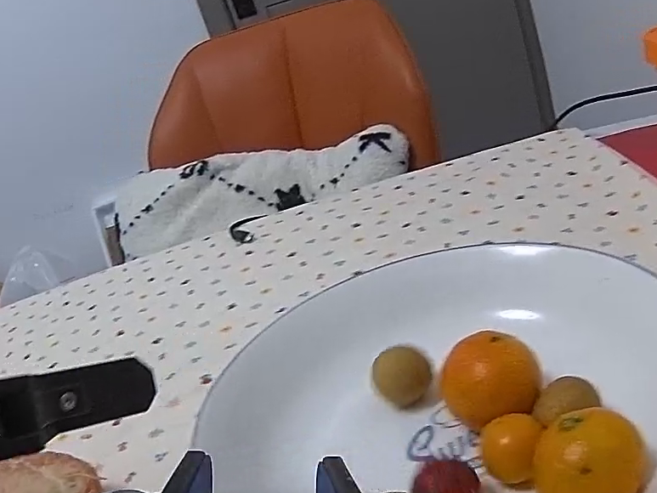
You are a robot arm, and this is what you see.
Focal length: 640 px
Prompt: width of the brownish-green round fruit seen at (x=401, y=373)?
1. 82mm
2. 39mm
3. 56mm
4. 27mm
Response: 4.

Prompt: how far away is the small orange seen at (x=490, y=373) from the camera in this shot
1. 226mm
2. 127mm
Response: 1.

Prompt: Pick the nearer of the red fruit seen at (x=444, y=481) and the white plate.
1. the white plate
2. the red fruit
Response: 2.

